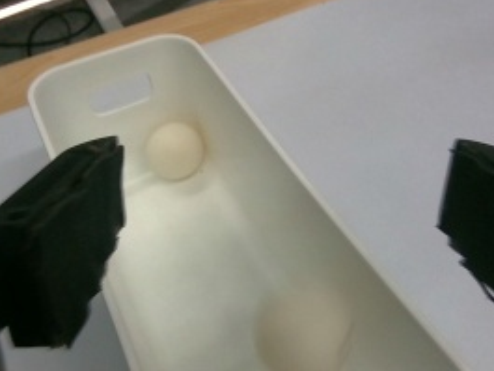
Operator: Please work out how wide the small white ball at 176,146 is. In mm, please. Digits only.
Robot: 40
Operator: depth from camera for the small white ball at 176,146
In mm, please. Digits only.
Robot: 273
Operator: How far away does the long white bin sit from the point where this was shot? In mm, please. Digits only.
Robot: 255
